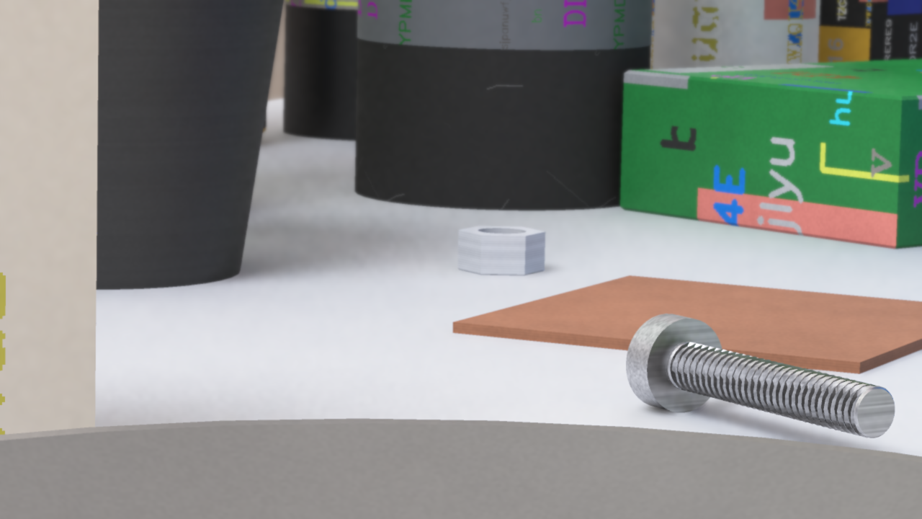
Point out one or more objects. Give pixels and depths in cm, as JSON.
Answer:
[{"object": "nut", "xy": [501, 250], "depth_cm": 65.7}, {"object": "tile", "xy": [730, 313], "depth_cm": 59.7}]

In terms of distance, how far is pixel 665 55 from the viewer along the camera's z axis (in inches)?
34.19

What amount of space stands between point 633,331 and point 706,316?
0.026 m

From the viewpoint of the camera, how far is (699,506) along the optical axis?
0.337 meters

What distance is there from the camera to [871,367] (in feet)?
1.796

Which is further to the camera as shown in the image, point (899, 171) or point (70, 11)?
point (899, 171)

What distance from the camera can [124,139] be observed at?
0.616 metres

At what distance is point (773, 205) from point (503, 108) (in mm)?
75

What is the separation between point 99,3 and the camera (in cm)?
60.8

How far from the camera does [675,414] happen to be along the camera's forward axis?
498 mm

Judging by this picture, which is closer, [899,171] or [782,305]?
[782,305]

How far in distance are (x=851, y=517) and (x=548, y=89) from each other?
45.2cm

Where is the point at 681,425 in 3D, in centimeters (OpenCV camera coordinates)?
(3.4, 2.6, 48.9)

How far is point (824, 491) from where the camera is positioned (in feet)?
1.096

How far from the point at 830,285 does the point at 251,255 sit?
0.126 meters

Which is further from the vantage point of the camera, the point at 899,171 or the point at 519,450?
the point at 899,171

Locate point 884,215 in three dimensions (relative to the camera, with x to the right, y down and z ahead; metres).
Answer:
(0.097, -0.010, 0.719)

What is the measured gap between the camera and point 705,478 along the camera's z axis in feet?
1.114
